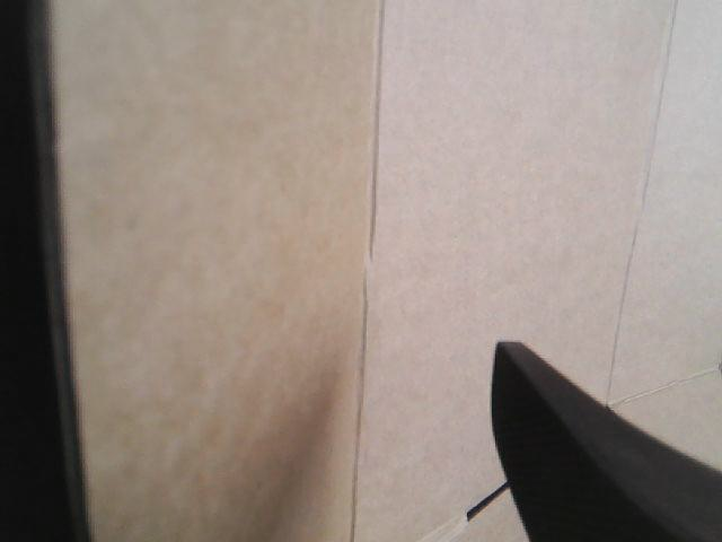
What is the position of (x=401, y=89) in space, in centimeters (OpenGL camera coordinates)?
(1.2, 4.2, -15.2)

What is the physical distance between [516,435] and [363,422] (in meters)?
0.073

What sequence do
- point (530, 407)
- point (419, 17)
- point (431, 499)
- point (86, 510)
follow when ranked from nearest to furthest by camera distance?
point (86, 510)
point (530, 407)
point (419, 17)
point (431, 499)

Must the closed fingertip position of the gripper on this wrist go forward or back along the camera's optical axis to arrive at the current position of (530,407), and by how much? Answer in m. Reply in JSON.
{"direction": "back", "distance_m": 0.025}

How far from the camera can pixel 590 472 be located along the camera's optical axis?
0.073 metres

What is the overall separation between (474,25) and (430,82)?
0.083ft

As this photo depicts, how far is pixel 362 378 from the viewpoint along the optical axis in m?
0.163

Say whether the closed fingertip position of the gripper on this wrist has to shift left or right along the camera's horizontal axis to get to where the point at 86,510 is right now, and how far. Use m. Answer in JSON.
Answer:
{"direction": "left", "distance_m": 0.034}

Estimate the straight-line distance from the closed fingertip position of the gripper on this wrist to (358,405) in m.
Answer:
0.048

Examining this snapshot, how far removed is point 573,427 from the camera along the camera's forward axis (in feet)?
0.271

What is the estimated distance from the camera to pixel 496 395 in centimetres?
11.4

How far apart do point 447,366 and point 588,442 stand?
118 mm

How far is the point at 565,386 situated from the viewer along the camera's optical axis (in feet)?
0.313

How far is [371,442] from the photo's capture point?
0.571 ft

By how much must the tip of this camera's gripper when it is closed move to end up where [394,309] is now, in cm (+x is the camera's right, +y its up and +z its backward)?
(1.0, 1.1, -4.9)

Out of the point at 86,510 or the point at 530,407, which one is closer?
the point at 86,510

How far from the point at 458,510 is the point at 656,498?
0.177 metres

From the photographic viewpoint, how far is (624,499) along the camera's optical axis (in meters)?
0.064

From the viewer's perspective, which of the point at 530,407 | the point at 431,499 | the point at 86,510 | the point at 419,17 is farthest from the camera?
the point at 431,499

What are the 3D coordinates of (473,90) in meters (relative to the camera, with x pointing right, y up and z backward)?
(0.036, 0.047, -0.175)

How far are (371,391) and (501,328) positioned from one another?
0.236ft

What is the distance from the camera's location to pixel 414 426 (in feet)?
0.618

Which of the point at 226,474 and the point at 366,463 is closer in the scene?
the point at 226,474

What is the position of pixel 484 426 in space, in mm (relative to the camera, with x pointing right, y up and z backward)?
(51, -73, -223)

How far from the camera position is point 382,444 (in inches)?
7.03

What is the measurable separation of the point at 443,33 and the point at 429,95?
0.018m

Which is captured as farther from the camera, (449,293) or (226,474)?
(449,293)
